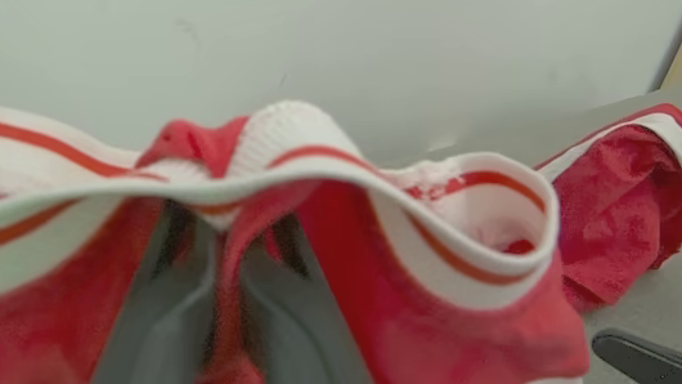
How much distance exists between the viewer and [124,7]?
0.62m

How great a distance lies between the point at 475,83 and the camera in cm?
116.1

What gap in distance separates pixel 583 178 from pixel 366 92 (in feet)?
1.60

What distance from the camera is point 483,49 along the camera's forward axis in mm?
1121

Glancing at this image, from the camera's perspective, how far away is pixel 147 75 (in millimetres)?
684

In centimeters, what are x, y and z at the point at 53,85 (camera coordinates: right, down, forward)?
(-29.8, -11.0, 61.0)

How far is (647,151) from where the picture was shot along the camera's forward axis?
0.52 metres

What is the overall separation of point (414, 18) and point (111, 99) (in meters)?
0.49

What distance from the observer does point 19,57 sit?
0.57 meters

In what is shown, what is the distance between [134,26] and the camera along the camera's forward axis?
642 millimetres

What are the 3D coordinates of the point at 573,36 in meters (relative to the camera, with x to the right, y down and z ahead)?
(0.447, -0.307, 1.315)

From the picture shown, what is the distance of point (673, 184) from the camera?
53.9 centimetres

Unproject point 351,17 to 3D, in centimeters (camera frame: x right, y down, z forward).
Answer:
(1.5, -23.9, 86.5)

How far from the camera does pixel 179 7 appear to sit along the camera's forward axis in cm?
67.0
